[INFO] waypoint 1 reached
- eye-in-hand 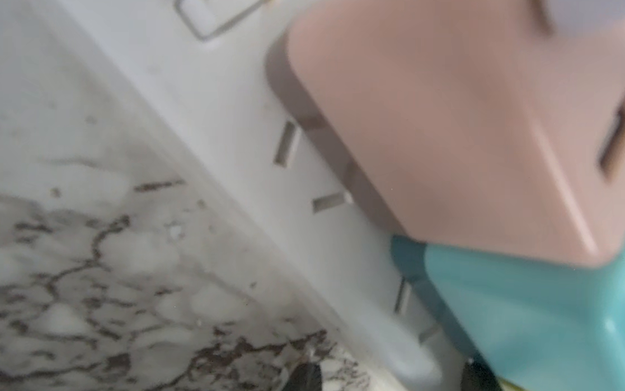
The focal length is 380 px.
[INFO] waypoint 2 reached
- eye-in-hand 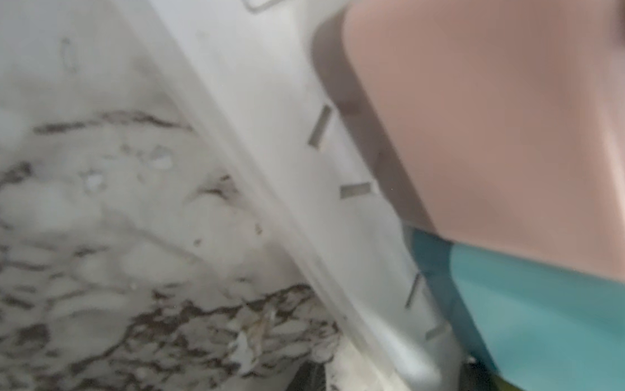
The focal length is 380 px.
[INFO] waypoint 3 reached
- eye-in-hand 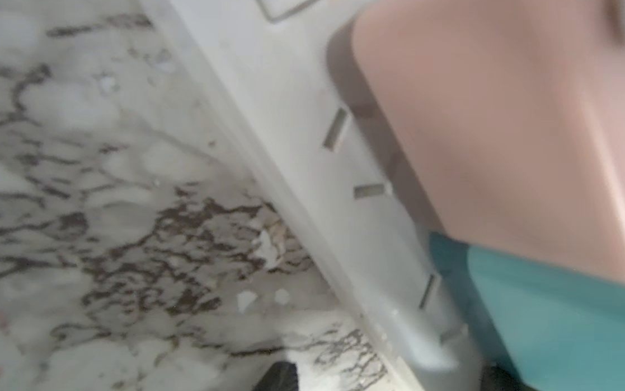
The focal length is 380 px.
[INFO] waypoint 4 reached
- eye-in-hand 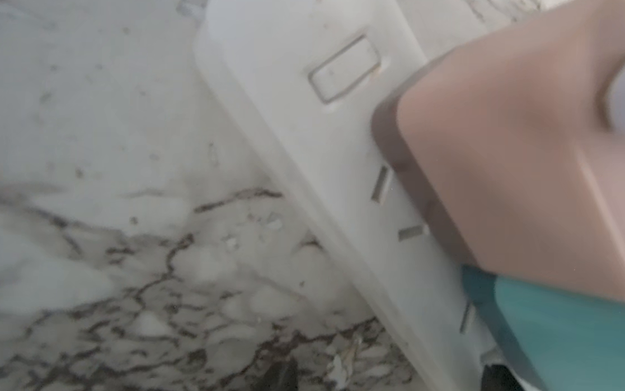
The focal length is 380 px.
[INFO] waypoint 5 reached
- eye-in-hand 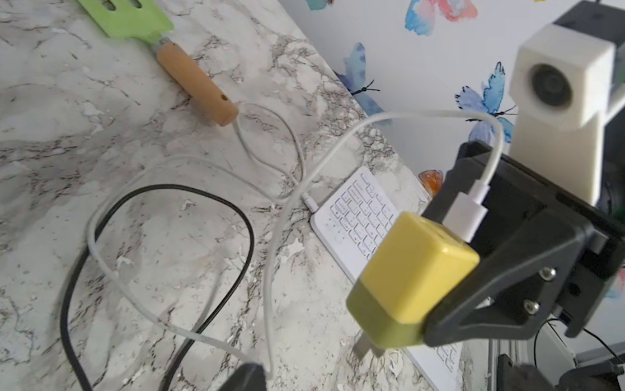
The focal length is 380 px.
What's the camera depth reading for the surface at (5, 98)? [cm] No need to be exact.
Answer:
28
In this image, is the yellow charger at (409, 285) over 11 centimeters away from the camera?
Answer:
Yes.
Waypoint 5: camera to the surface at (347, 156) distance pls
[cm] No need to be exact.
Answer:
52
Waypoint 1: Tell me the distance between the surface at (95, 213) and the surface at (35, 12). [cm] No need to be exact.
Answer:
3
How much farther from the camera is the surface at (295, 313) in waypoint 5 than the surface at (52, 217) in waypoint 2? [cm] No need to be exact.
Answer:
28
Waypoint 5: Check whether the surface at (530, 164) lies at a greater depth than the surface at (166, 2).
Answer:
No.
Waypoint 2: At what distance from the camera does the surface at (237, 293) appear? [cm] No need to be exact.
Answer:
9
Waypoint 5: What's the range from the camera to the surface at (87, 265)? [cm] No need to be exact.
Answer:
27
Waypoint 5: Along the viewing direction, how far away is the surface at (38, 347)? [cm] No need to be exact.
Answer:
24
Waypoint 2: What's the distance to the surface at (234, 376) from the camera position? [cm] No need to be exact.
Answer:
9
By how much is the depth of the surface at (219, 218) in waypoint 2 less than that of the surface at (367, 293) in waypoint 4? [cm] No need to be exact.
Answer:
2
